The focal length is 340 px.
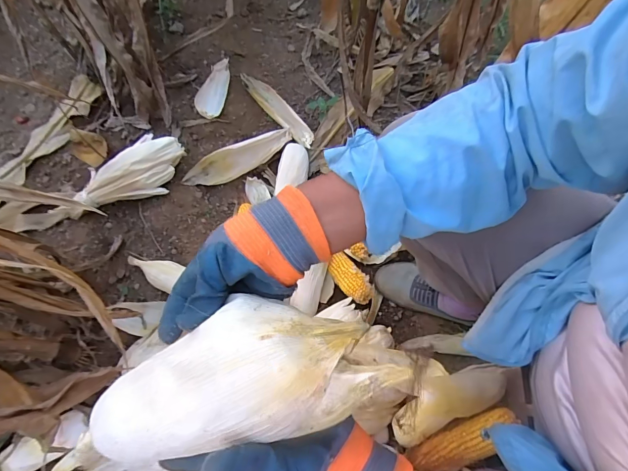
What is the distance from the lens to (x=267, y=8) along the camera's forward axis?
103.4 centimetres

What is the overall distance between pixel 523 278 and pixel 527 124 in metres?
0.174

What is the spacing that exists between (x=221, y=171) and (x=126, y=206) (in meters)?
0.218

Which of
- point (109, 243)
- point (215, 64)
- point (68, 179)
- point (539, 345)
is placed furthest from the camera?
point (215, 64)

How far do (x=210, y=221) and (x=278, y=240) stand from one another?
0.545 m

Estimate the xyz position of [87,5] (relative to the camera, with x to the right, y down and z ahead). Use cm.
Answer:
(-41.1, -41.6, 61.9)

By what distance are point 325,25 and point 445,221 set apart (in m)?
0.930

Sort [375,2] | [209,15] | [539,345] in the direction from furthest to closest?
[209,15] > [375,2] > [539,345]

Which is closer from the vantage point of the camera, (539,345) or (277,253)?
(277,253)

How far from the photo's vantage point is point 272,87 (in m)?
0.913

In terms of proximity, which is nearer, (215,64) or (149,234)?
(149,234)

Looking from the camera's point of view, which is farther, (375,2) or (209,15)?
(209,15)

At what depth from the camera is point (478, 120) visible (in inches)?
10.70

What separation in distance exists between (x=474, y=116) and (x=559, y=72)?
5.8 centimetres

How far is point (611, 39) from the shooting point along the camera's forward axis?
0.211 m

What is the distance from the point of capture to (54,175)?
30.97 inches

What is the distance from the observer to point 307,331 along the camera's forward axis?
0.811 ft

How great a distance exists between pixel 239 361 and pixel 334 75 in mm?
894

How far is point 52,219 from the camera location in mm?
724

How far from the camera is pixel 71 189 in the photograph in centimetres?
77.2

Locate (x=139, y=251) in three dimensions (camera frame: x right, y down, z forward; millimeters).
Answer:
(-367, 35, 717)

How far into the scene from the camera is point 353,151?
0.274 m

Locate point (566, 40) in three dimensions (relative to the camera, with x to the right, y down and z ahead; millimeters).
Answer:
(176, -136, 241)
